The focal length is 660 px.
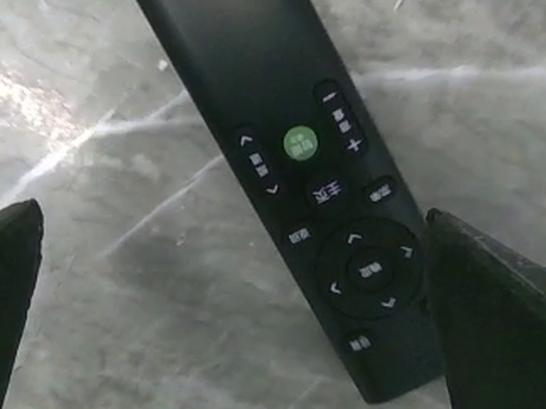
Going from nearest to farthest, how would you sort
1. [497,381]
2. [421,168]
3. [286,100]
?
[497,381], [286,100], [421,168]

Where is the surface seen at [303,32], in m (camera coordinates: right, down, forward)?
(0.008, -0.044, 0.166)

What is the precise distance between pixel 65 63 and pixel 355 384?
0.407 feet

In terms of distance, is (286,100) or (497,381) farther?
(286,100)

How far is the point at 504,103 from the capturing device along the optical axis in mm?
186

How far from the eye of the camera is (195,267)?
19.6 cm

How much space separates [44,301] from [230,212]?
0.062 metres

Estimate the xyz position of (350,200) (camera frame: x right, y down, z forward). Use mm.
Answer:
(21, -1, 177)

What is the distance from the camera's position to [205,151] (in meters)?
0.186

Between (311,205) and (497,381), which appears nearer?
(497,381)

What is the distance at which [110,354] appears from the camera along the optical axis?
0.665 feet

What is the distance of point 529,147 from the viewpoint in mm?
190

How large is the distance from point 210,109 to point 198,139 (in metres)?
0.016

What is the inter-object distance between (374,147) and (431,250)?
0.126 ft

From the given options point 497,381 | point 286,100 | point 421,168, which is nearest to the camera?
point 497,381

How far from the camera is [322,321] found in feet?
0.628

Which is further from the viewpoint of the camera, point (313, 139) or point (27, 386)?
point (27, 386)

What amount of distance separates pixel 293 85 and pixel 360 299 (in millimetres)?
62

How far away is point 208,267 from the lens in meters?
0.196

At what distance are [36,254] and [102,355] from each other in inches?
2.59

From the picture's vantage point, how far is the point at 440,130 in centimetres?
18.7

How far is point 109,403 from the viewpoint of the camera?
20.7 cm

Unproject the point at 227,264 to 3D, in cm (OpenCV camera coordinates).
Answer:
(-1.3, 1.7, 19.6)
